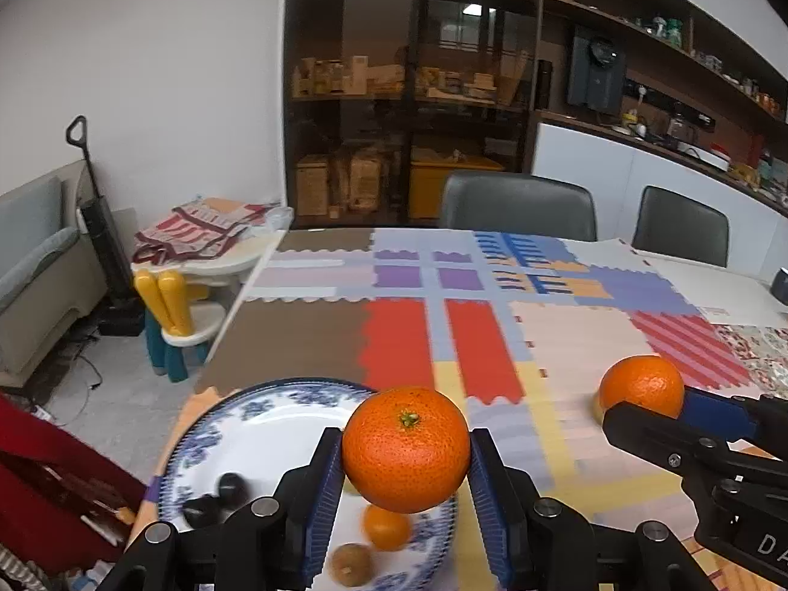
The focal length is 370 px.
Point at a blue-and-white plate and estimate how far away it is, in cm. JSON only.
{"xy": [260, 433], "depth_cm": 28.3}
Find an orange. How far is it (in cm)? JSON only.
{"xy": [408, 439], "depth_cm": 9.8}
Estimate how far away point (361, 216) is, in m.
1.337
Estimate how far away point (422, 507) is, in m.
0.101
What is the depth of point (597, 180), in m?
1.089
